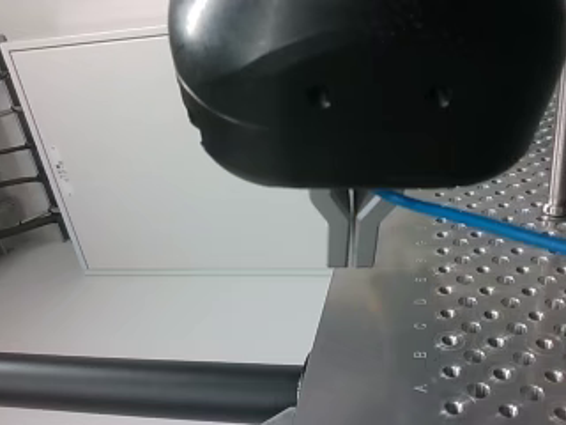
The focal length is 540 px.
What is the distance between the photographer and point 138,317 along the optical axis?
148.8 centimetres

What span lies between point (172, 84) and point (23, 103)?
1.441 feet

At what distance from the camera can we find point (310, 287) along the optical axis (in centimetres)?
150.4

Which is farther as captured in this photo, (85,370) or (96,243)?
(96,243)

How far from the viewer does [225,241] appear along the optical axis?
1.563 m

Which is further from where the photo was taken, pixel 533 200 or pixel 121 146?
pixel 121 146

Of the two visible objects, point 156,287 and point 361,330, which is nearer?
point 361,330

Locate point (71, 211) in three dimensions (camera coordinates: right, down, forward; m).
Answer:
(-0.624, -0.002, 1.632)

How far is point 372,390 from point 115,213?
58.18 inches

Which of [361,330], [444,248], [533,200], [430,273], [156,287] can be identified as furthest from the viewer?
[156,287]

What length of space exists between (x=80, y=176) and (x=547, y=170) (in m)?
1.402

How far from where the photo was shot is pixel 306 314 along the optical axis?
1391 mm

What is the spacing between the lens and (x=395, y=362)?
0.760 feet

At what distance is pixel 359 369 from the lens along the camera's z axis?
230mm

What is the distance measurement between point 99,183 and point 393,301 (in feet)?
4.646

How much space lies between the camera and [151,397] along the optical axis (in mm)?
284

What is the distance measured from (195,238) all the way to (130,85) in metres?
0.454

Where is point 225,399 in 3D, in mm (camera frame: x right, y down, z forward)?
(-29, 95, 273)

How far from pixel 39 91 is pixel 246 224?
64.2 cm

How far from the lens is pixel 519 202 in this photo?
35.1 cm

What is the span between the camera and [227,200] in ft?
4.902

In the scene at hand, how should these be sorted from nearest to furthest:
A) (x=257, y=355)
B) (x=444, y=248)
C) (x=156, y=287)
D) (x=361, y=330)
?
(x=361, y=330), (x=444, y=248), (x=257, y=355), (x=156, y=287)

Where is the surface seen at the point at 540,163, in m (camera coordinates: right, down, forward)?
(0.197, -0.037, 0.405)
